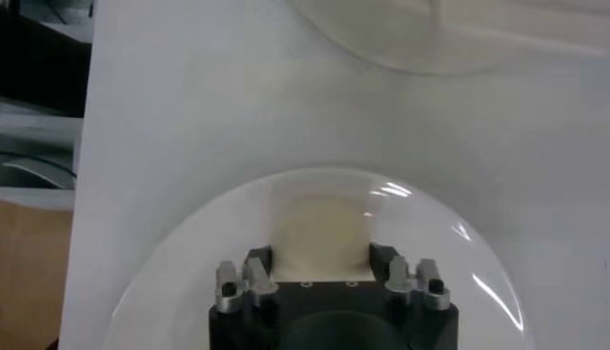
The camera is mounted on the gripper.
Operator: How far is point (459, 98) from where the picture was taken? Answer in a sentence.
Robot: Point (459, 98) sits about 0.267 m away.
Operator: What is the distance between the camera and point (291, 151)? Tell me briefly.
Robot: 0.252 m or so.
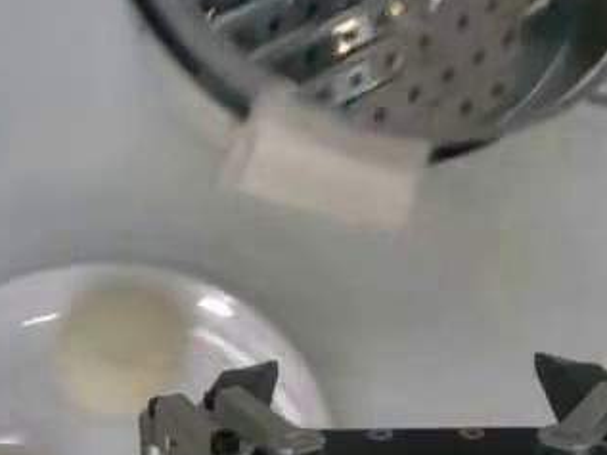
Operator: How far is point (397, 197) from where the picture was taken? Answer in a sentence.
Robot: Point (397, 197) sits about 0.288 m away.
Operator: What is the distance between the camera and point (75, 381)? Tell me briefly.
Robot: 0.437 m or so.
